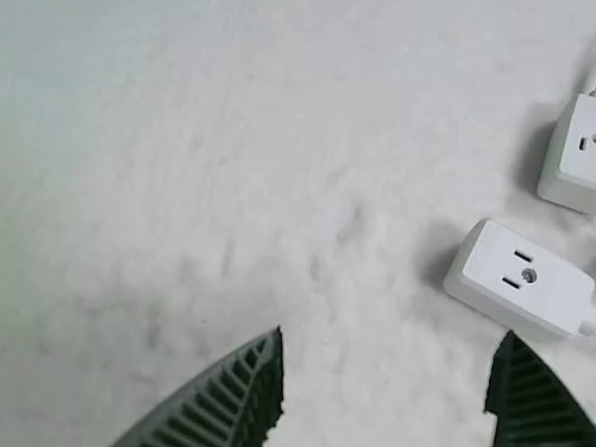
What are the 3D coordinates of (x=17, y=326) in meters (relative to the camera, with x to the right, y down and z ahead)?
(-0.109, 0.040, 0.211)

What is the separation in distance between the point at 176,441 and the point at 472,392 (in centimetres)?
14.4

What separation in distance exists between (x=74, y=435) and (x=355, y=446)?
0.101 meters

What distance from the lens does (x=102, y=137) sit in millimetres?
248

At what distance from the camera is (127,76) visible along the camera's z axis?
0.263m

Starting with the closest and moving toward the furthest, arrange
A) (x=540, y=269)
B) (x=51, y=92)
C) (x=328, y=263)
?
1. (x=540, y=269)
2. (x=328, y=263)
3. (x=51, y=92)

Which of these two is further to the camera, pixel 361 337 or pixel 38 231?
pixel 38 231

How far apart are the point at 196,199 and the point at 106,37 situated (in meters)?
0.103

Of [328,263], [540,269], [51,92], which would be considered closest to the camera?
[540,269]

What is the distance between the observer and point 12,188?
0.237m

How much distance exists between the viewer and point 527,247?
202 mm

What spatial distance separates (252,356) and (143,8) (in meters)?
0.228

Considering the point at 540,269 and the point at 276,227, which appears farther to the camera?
the point at 276,227

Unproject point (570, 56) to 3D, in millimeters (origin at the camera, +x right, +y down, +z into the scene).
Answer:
(135, -83, 267)

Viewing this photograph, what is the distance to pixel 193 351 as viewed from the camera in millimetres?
206

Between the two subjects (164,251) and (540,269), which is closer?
(540,269)

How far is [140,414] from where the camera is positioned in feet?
0.645

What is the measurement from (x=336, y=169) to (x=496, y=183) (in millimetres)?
71

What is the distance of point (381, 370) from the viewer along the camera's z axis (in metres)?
0.203

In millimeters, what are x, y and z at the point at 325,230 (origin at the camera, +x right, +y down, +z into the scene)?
(12, 3, 228)

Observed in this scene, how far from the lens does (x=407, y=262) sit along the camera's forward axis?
0.221 meters

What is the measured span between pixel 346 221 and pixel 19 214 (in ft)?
0.454

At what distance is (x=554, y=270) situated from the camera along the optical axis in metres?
0.199
